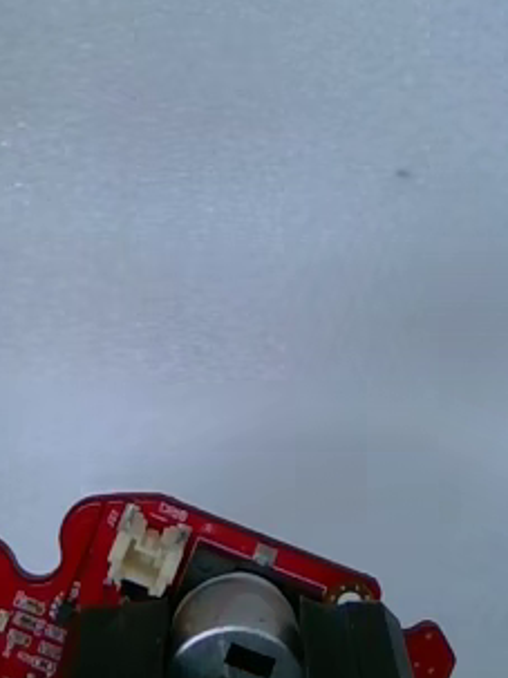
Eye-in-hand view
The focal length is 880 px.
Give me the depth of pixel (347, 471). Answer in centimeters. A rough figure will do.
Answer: Pixel (347, 471) sits about 19 cm away.
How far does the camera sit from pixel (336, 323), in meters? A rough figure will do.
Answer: About 0.19 m from the camera.
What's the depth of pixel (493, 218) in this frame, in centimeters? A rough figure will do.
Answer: About 18 cm from the camera.
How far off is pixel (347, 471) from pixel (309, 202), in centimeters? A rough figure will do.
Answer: It's about 6 cm.
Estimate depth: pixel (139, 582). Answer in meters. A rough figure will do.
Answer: The depth is 0.12 m.
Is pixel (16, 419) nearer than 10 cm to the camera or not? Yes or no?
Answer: no
